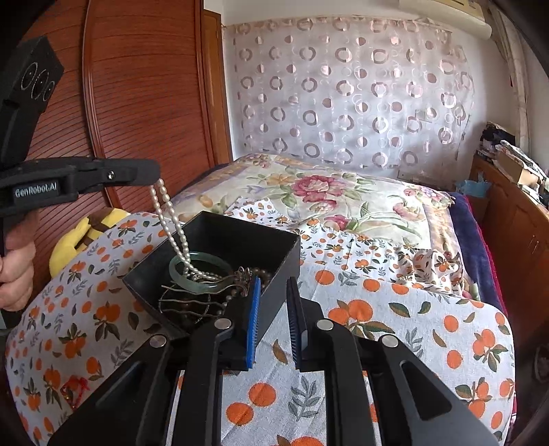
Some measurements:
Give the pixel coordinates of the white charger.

can't see any white charger

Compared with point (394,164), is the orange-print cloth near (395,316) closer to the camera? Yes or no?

yes

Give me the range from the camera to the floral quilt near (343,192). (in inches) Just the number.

38.1

